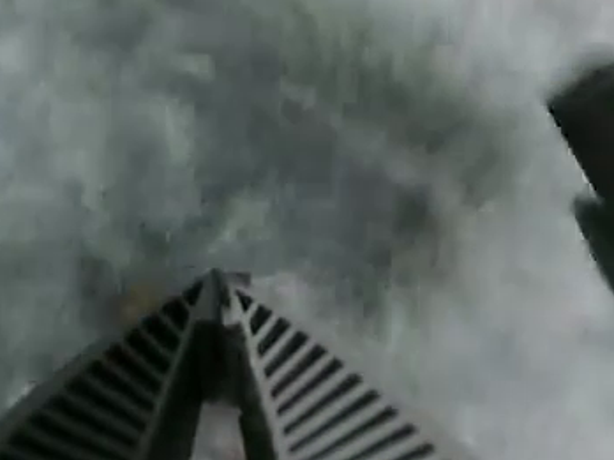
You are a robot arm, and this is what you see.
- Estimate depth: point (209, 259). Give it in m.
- Around 0.163 metres.
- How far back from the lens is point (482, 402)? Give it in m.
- Around 0.175 metres.
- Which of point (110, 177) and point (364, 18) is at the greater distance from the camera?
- Point (364, 18).
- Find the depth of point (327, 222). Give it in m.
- Around 0.173 metres.
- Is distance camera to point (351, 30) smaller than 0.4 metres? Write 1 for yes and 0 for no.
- 1
